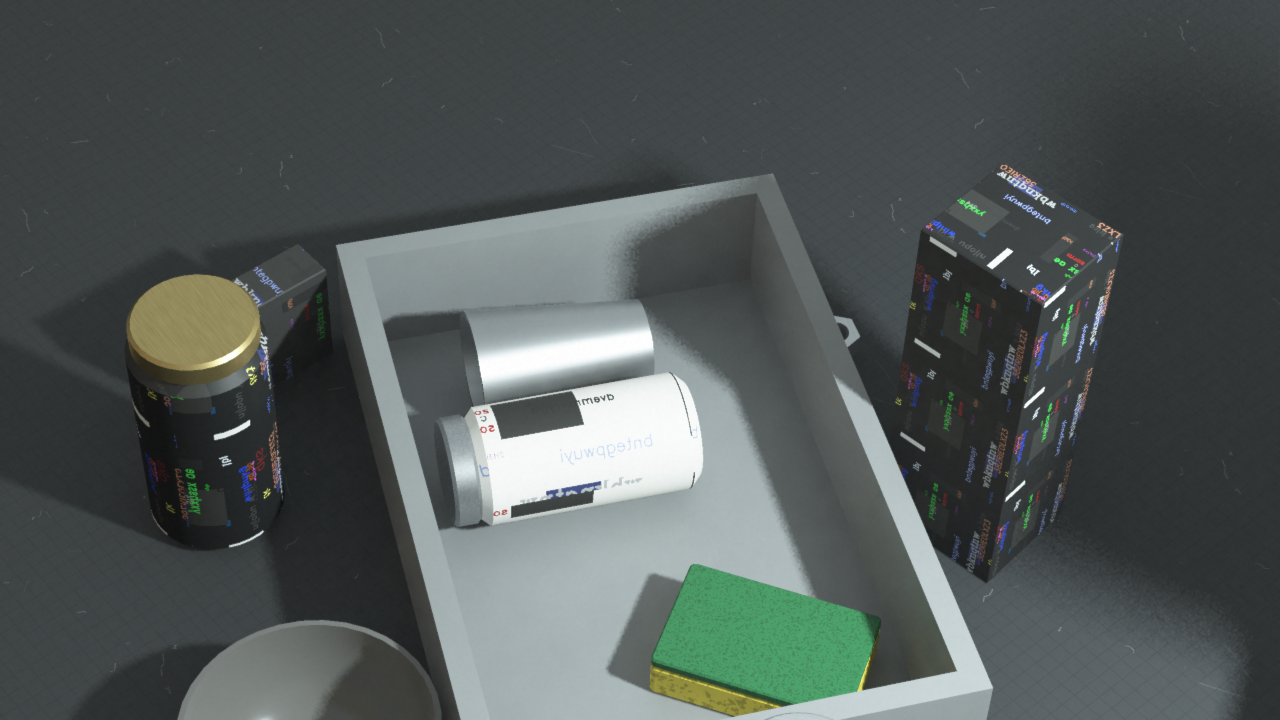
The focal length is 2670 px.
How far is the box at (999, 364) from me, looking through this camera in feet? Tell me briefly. The depth is 4.4ft.
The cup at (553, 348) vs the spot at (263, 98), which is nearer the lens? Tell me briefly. It's the cup at (553, 348).
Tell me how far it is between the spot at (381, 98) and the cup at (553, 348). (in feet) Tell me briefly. Around 1.0ft.
